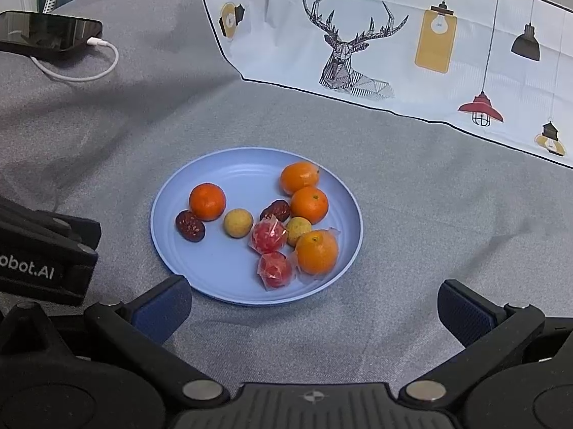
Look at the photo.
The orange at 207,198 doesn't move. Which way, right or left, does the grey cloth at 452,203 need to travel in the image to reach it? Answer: left
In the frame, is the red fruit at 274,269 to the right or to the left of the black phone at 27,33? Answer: right
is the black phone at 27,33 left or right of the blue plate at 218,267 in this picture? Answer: left
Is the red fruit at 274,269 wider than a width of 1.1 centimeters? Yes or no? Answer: yes
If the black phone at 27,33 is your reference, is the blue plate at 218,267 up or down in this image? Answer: down
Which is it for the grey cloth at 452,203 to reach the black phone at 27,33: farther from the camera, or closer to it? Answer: closer
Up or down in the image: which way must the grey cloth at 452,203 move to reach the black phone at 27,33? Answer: up
